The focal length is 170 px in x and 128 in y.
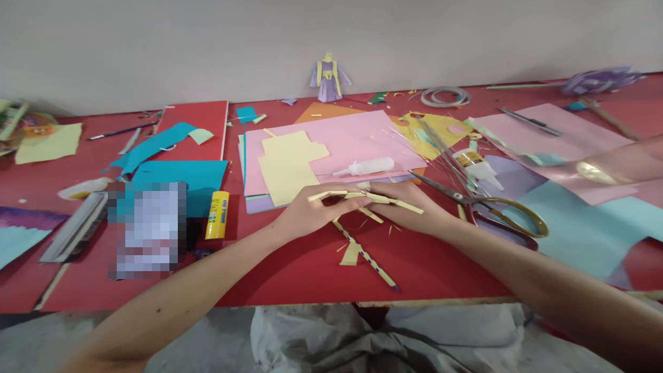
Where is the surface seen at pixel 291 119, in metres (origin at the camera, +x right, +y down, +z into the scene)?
(-0.094, -0.207, 0.373)

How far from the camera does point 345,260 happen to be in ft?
0.756

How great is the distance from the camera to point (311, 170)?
304mm

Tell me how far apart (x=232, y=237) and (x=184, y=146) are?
277 mm

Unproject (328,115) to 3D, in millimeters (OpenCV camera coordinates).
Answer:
(-10, -217, 381)

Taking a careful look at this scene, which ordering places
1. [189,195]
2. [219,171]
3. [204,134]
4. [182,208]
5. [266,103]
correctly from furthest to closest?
[266,103]
[204,134]
[219,171]
[189,195]
[182,208]

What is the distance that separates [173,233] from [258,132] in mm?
296

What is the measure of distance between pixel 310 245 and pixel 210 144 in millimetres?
336

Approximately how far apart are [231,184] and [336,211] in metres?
0.217

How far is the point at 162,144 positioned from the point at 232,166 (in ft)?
0.562

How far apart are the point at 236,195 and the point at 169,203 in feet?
0.327

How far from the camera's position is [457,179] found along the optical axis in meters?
0.314

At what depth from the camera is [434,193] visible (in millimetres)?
303

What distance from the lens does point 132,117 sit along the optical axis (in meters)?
0.375

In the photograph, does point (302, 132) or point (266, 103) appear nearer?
point (302, 132)

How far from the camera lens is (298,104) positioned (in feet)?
1.323

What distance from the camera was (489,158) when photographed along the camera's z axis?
342 mm

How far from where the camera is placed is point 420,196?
0.210m

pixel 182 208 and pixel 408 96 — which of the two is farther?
pixel 408 96

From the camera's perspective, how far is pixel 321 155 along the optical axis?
31.9cm

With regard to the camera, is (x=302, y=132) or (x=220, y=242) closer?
(x=220, y=242)

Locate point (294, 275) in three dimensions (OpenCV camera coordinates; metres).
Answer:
(-0.051, 0.159, 0.222)

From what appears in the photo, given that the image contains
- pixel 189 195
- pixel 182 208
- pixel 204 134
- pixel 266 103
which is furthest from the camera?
pixel 266 103
